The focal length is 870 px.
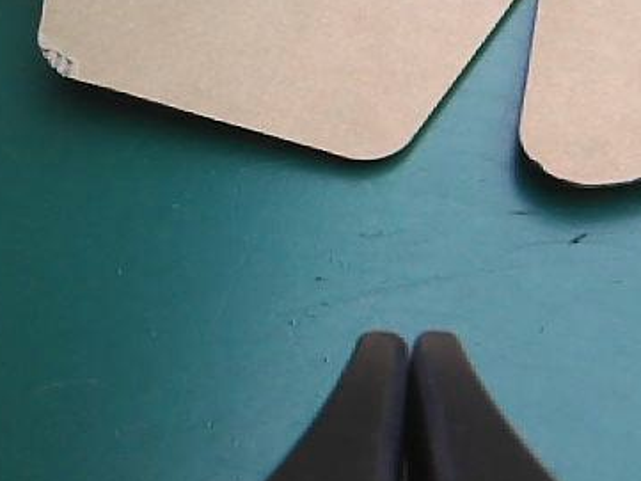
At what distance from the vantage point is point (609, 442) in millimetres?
239

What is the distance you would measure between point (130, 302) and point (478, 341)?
0.103 metres

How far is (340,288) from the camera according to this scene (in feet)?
0.867

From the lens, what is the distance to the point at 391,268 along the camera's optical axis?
0.266m

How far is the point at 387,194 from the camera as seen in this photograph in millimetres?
277

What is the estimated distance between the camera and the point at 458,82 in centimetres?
29.3

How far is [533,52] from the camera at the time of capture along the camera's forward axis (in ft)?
0.959

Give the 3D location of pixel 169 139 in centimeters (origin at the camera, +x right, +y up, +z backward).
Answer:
(-4.9, 3.3, -29.1)

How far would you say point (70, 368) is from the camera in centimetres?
26.0

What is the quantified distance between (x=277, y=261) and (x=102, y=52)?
0.097 meters

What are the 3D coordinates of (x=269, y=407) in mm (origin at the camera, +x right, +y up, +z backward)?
(-14, -46, -251)

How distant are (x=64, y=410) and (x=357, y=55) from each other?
0.143m

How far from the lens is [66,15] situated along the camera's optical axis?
30.5cm

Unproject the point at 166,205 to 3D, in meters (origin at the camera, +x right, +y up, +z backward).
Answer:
(-0.048, 0.011, -0.280)

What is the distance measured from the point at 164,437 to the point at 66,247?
67mm

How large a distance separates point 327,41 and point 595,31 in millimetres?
94

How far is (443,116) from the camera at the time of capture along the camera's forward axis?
0.945 feet

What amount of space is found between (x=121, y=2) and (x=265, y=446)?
0.161m
